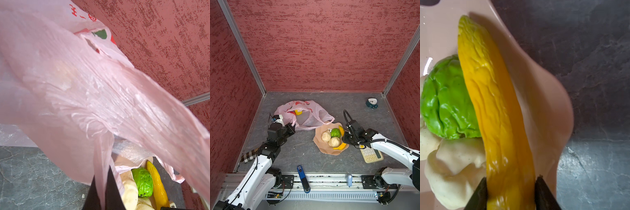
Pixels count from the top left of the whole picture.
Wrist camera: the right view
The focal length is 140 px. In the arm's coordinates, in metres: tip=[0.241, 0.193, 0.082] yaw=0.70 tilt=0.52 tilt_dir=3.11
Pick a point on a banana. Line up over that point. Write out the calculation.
Banana: pixel (492, 94)
Going straight down, the gripper lands at: (508, 186)
Error right in the image: about -0.006 m
Error up in the image: about 0.059 m
Image right, in the arm's axes = (cos(yaw), sin(yaw)) = (cos(0.70), sin(0.70)) = (0.765, 0.644)
Image up, in the arm's axes = (-sin(yaw), cos(yaw)) = (-0.644, 0.765)
Move = error right * image right + error up * image up = -0.006 * (0.765, 0.644) + 0.059 * (-0.644, 0.765) = (-0.043, 0.041) m
New position = tip + move = (0.241, 0.193) + (-0.043, 0.041) = (0.198, 0.234) m
Length of the move = sqrt((-0.043)^2 + 0.041^2) = 0.059 m
Lined up before moving (within 0.02 m)? 0.059 >= 0.02, so no
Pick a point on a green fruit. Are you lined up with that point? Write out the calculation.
Green fruit: pixel (447, 99)
Going straight down, the gripper lands at: (508, 186)
Error right in the image: about -0.045 m
Error up in the image: about 0.055 m
Image right, in the arm's axes = (cos(yaw), sin(yaw)) = (cos(0.70), sin(0.70)) = (0.765, 0.644)
Image up, in the arm's axes = (-sin(yaw), cos(yaw)) = (-0.644, 0.765)
Move = error right * image right + error up * image up = -0.045 * (0.765, 0.644) + 0.055 * (-0.644, 0.765) = (-0.070, 0.013) m
New position = tip + move = (0.241, 0.193) + (-0.070, 0.013) = (0.171, 0.206) m
Length of the move = sqrt((-0.070)^2 + 0.013^2) = 0.071 m
Lined up (within 0.02 m)? 0.071 >= 0.02, so no
